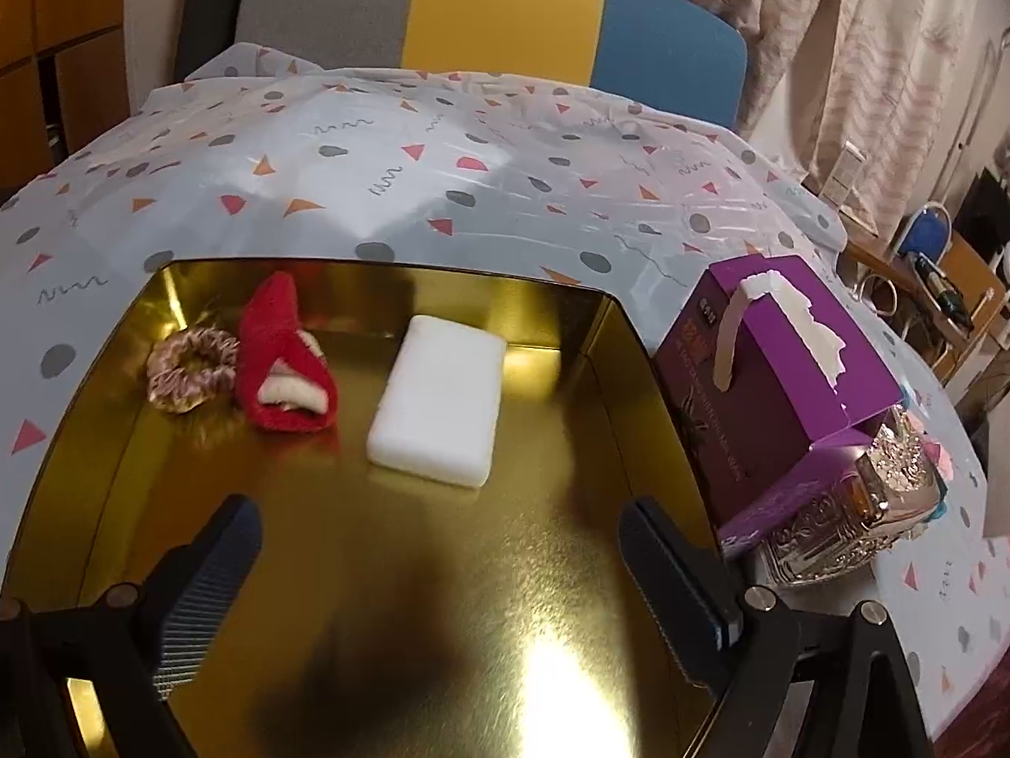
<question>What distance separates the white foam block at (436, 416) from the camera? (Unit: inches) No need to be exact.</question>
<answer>9 inches</answer>
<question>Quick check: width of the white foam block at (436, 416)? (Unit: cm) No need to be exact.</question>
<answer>6 centimeters</answer>
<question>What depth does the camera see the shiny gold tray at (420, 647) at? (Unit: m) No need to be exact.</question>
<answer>0.17 meters</answer>
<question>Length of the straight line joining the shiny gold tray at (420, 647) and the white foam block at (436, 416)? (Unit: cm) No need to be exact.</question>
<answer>11 centimeters</answer>
